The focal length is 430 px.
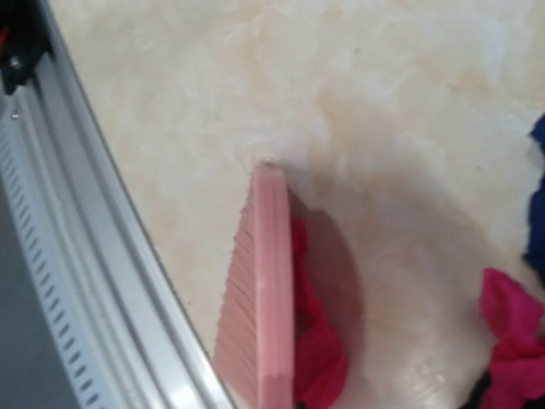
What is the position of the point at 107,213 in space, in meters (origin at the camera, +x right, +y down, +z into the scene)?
(-0.105, 0.006, 0.273)

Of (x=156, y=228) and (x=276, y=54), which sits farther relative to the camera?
(x=156, y=228)

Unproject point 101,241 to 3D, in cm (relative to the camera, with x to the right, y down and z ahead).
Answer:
(-11.0, 2.4, 27.5)

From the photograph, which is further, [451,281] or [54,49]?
[54,49]

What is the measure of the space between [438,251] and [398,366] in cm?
5.1

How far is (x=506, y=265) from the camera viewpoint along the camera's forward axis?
152mm

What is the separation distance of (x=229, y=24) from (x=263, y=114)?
0.196 feet

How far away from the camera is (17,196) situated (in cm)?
34.2

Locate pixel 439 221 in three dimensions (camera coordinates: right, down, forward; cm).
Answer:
(6.8, 0.6, 16.6)

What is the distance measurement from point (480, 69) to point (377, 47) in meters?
0.05

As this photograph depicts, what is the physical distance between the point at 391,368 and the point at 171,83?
0.19m

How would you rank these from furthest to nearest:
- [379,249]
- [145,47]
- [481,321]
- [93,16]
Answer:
[93,16]
[145,47]
[379,249]
[481,321]

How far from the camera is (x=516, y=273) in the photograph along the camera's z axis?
150 millimetres

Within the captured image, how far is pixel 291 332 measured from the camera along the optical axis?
111mm

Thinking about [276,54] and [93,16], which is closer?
[276,54]

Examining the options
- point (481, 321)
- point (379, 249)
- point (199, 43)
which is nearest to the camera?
point (481, 321)

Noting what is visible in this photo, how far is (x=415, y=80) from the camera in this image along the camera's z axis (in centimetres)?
17.4

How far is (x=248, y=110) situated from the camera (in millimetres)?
218

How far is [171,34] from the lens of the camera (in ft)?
0.83

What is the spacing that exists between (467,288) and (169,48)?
8.24 inches

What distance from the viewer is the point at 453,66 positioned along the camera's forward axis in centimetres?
16.5

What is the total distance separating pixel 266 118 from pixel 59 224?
0.615ft

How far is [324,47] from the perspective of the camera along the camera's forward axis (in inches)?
7.74
